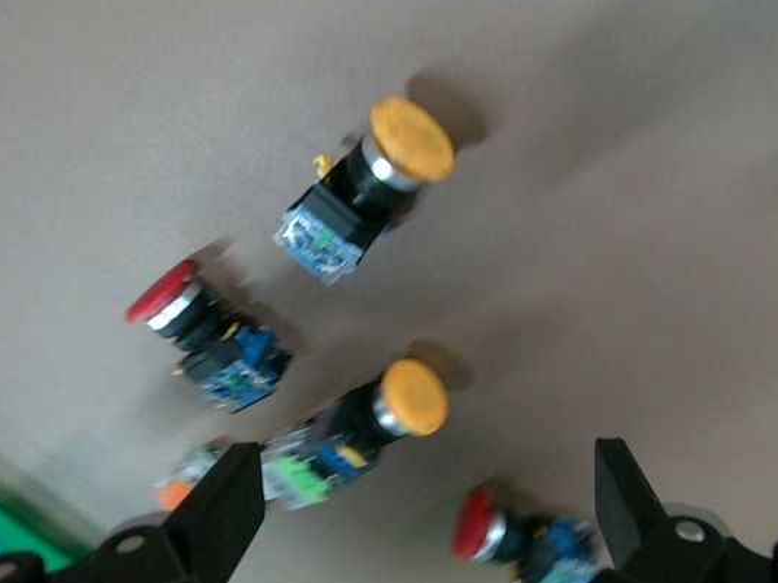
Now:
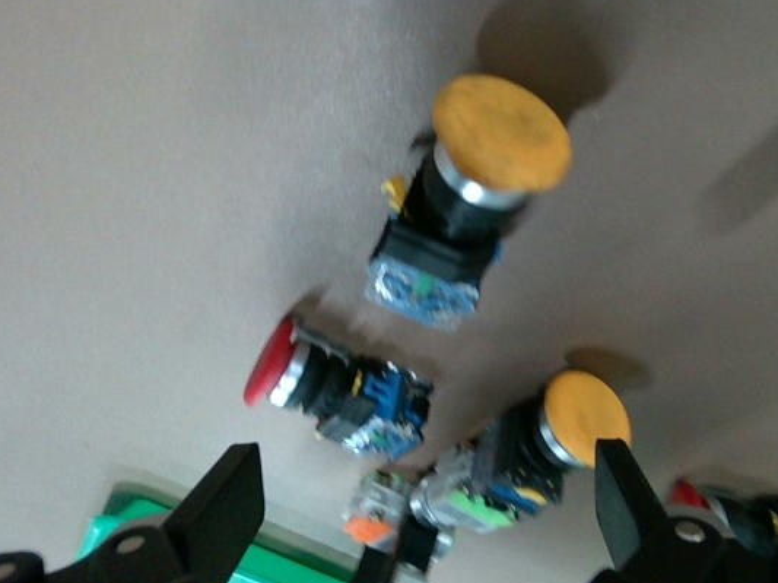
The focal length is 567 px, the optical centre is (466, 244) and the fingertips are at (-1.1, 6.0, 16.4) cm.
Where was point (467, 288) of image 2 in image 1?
[356, 249]
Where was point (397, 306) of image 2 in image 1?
[296, 252]
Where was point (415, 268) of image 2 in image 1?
[322, 222]
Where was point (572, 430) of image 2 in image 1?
[400, 399]
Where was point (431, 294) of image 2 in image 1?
[326, 248]
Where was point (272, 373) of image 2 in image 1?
[158, 301]
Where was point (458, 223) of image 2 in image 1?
[364, 194]
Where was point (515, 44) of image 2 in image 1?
[432, 94]
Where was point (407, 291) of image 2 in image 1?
[309, 241]
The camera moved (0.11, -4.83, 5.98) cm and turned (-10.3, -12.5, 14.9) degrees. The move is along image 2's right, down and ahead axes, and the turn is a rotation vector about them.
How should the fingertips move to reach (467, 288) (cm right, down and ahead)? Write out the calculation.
In image 1: (356, 249)
Lens distortion: small
With the camera's turn undone = (356, 249) rotated by (10.3, 12.5, -14.9) degrees = (471, 160)
Shift in y = 160 - 288 = -128 px
Pixels from centre = 160 - 244 = -84 px
Depth = (focal length * move down - pixels from centre * move ahead) / shift = (567 * (-4.83) - (-84) * 5.98) / (-128) = (-2738.61 - (-502.32)) / (-128) = -2236.29 / (-128) = 17.5 cm
Right of the camera = (x - centre x) * depth / focal length = (467 - 466) * 17.5 / 567 = 0.0 cm
Down from the camera = (y - centre y) * depth / focal length = (288 - 244) * 17.5 / 567 = 1.4 cm
Offset = (right, down, depth) - fingertips = (0.0, 1.4, 17.5) - (-1.1, 6.0, 16.4) = (1.1, -4.6, 1.1) cm
Would closing now pinch that exact spot? no
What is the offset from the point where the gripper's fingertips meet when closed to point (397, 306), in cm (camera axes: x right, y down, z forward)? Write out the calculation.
In image 1: (296, 252)
Lens distortion: small
With the camera's turn undone = (296, 252) rotated by (10.3, 12.5, -14.9) degrees = (417, 178)
Shift in y = 178 - 306 = -128 px
Pixels from centre = 178 - 244 = -66 px
Depth = (focal length * move down - pixels from centre * move ahead) / shift = (567 * (-4.83) - (-66) * 5.98) / (-128) = (-2738.61 - (-394.68)) / (-128) = -2343.93 / (-128) = 18.3 cm
Right of the camera = (x - centre x) * depth / focal length = (397 - 466) * 18.3 / 567 = -2.2 cm
Down from the camera = (y - centre y) * depth / focal length = (306 - 244) * 18.3 / 567 = 2.0 cm
Offset = (right, down, depth) - fingertips = (-2.2, 2.0, 18.3) - (-1.1, 6.0, 16.4) = (-1.1, -4.0, 1.9) cm
Would closing now pinch that exact spot? no
